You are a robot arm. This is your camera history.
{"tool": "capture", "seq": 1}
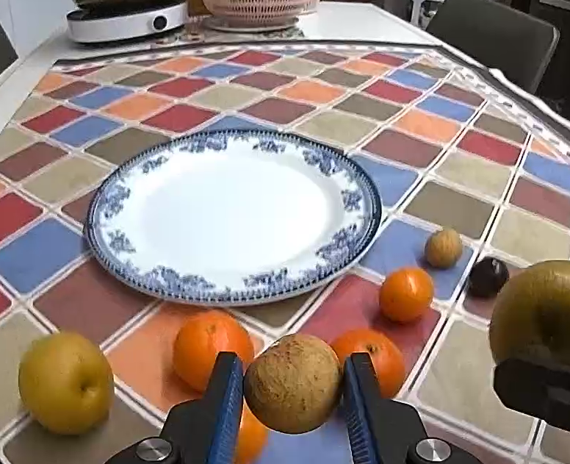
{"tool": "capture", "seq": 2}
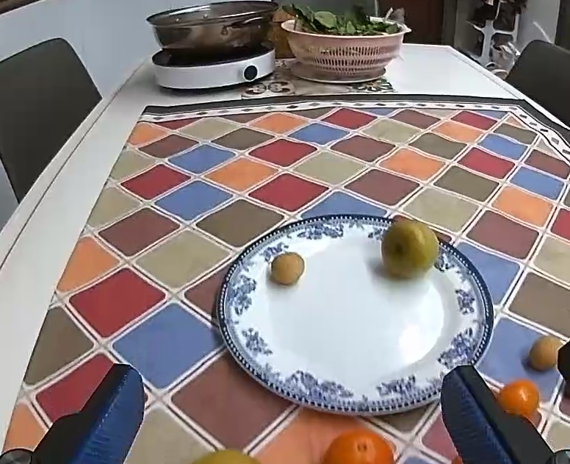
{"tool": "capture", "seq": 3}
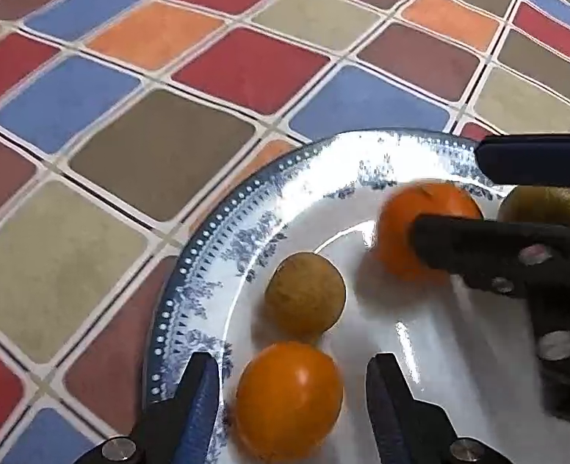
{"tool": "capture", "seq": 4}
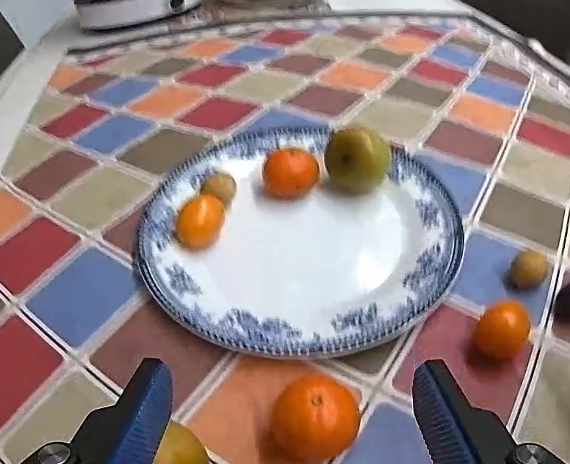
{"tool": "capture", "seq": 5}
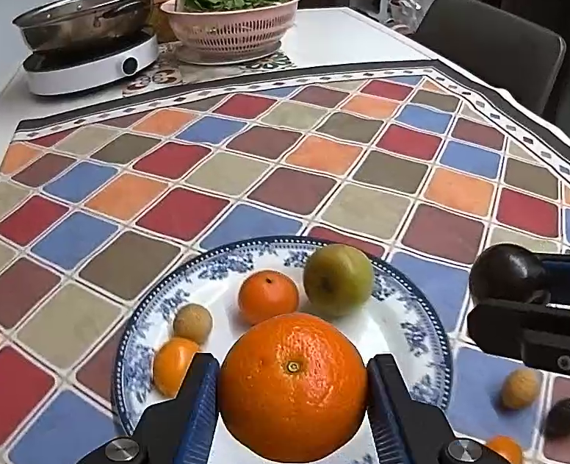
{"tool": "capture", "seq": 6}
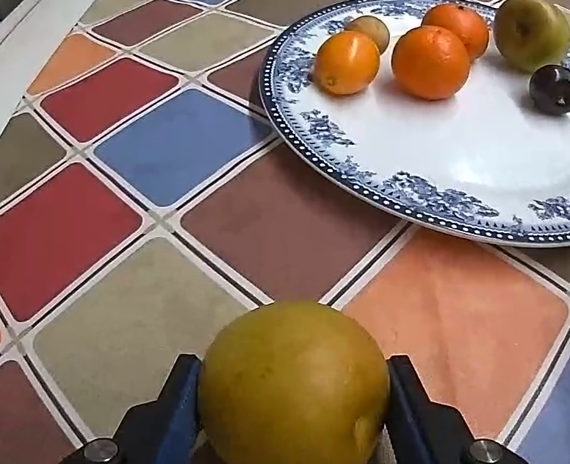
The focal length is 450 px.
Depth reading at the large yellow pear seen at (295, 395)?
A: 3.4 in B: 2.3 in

A

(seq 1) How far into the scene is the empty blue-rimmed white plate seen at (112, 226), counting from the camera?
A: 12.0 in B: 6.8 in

A

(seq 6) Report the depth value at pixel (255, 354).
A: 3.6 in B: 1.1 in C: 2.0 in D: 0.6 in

A

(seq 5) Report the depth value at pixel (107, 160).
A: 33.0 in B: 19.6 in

B

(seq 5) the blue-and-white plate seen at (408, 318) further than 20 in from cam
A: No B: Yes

A

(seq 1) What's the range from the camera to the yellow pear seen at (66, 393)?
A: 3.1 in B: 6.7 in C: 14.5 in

B

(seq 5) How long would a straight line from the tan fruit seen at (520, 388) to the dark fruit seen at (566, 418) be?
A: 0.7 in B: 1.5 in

B

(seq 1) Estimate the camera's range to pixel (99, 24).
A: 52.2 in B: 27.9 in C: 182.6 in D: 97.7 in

B

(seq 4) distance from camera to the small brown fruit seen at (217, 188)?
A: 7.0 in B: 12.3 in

B

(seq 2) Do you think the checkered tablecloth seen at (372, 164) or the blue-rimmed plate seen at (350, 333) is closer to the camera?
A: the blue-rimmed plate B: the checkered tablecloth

A

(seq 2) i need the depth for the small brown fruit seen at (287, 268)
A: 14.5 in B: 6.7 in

A

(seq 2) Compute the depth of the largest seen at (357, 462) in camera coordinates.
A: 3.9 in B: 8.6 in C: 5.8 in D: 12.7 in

B

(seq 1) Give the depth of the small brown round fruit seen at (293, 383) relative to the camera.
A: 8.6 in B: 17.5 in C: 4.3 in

C

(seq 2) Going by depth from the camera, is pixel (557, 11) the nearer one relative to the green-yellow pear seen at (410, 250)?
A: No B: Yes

A

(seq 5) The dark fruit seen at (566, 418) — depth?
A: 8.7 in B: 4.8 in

A

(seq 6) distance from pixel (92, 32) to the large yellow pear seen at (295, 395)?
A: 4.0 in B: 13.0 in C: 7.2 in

B

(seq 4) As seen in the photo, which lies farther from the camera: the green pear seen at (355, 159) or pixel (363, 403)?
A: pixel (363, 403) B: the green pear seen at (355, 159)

B

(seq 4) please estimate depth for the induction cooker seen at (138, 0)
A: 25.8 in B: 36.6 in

A

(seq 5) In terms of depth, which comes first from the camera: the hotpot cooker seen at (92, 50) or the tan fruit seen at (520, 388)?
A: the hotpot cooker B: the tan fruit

B

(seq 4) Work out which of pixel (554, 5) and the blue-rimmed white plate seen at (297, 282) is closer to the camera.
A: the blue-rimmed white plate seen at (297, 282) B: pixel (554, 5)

A

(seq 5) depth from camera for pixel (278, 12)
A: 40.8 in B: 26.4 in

B

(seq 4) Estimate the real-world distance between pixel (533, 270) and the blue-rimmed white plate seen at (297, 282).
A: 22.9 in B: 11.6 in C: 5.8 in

C

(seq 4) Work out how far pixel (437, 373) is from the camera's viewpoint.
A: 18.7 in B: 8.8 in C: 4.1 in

C

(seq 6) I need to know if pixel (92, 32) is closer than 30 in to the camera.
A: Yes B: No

A

